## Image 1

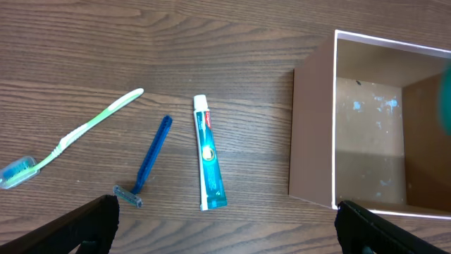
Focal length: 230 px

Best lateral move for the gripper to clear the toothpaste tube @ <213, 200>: right.
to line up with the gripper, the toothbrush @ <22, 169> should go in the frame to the right.
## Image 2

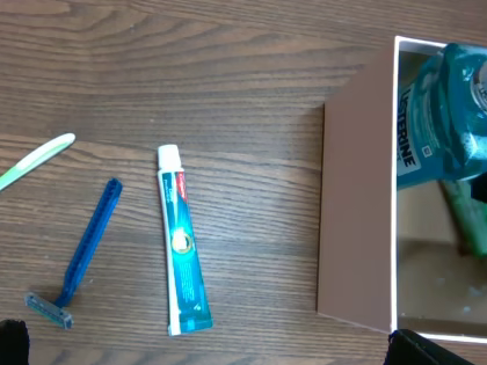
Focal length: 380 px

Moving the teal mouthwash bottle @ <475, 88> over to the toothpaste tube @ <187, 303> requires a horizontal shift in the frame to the left.
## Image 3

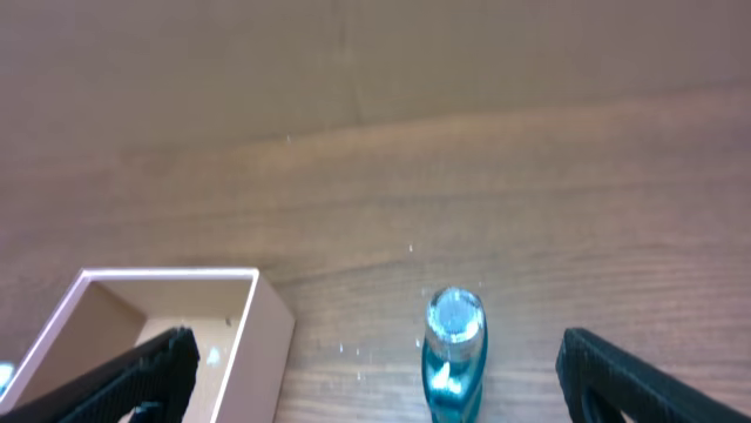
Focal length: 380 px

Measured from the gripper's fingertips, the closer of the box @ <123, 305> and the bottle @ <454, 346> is the bottle.
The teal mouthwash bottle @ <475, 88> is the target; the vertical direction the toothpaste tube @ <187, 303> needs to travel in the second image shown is up.
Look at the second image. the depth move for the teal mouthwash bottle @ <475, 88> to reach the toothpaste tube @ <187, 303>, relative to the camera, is farther
